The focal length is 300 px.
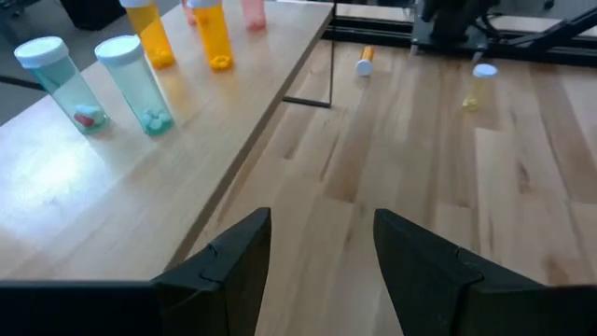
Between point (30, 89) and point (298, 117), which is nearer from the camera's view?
point (298, 117)

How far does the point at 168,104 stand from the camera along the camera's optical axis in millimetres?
241

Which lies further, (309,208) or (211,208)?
(309,208)

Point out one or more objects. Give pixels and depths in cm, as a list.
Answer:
- shelf [56,187]: 18.7 cm

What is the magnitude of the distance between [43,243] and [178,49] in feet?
0.707

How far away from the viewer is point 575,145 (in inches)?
15.00

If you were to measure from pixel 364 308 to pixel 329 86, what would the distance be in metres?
0.344

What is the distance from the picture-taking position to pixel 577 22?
0.455 m

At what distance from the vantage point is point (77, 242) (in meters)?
0.160

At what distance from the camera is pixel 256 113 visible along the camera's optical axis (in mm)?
227

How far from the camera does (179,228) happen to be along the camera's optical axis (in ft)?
0.533

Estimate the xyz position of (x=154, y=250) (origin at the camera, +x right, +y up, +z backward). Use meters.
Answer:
(-0.075, -0.041, -0.154)

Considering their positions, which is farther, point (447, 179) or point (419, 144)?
point (419, 144)

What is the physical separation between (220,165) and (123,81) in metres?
0.080

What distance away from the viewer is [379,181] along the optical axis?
361 millimetres

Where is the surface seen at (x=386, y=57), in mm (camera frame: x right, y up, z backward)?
(156, 205, -545)

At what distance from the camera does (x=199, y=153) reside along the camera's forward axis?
201 mm

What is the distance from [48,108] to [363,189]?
0.310 m
